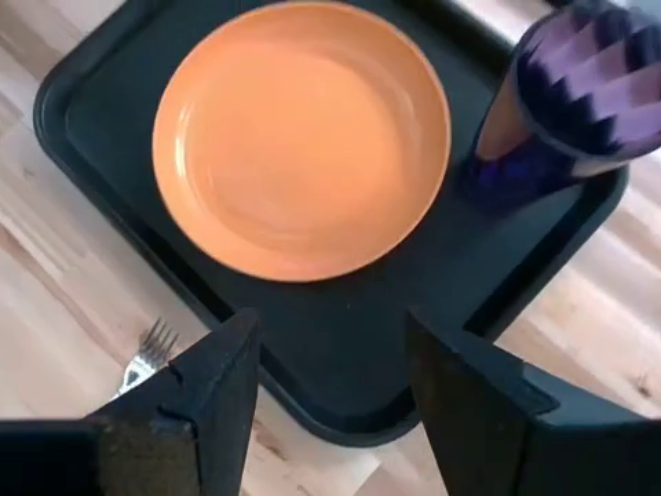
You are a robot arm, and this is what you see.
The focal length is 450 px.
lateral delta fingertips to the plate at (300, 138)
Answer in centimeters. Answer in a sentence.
In the left-right direction, the plate at (300, 138) is displaced from the claw by 0.5 cm to the left.
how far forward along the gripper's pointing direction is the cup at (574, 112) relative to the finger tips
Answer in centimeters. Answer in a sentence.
The fingertips would draw even with the cup at (574, 112) after a forward move of 21.0 cm.
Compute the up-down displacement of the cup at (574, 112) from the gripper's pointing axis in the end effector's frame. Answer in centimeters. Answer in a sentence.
From the hand camera's perspective, the cup at (574, 112) is offset from the gripper centerline by 3.8 cm up.
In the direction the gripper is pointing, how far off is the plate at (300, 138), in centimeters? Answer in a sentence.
Along the gripper's pointing direction, the plate at (300, 138) lies ahead of the fingertips by 31.8 cm.
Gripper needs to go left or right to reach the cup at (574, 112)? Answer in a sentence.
Relative to the end effector, the cup at (574, 112) falls on the right.
